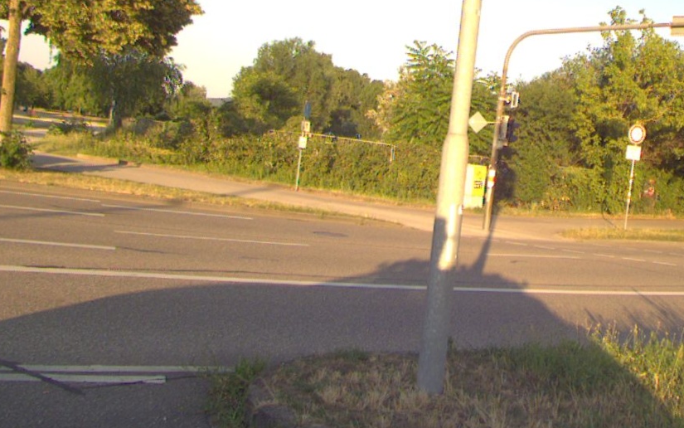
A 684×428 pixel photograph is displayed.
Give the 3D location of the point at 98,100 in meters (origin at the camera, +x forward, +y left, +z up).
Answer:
(52.38, 14.42, 6.69)

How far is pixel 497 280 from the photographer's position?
475 inches

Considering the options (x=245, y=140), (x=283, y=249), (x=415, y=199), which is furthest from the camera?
(x=245, y=140)

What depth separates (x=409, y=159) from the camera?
3066 centimetres

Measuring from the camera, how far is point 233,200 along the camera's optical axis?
2157cm

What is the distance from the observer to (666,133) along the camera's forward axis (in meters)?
34.5

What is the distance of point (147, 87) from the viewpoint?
5069 cm

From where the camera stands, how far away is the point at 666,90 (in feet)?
112

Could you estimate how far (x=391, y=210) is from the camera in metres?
25.0

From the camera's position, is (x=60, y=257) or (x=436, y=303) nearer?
(x=436, y=303)

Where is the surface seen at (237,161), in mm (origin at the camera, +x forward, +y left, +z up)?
(32966, 3923, 2019)

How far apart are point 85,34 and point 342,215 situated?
7.35 meters

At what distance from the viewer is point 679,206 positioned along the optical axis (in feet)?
130

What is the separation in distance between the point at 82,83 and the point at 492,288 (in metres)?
47.6

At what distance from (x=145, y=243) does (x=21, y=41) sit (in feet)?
38.7

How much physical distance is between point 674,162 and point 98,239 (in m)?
33.5

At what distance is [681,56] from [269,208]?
22.7 m

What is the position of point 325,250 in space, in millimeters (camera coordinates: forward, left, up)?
(13925, 230, -567)

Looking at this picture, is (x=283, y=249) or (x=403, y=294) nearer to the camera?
(x=403, y=294)

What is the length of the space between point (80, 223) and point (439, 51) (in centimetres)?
2107

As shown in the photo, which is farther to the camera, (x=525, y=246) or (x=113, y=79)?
(x=113, y=79)

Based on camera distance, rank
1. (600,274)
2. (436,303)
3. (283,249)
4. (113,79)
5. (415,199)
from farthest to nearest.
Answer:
1. (113,79)
2. (415,199)
3. (600,274)
4. (283,249)
5. (436,303)

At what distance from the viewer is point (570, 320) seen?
29.4ft
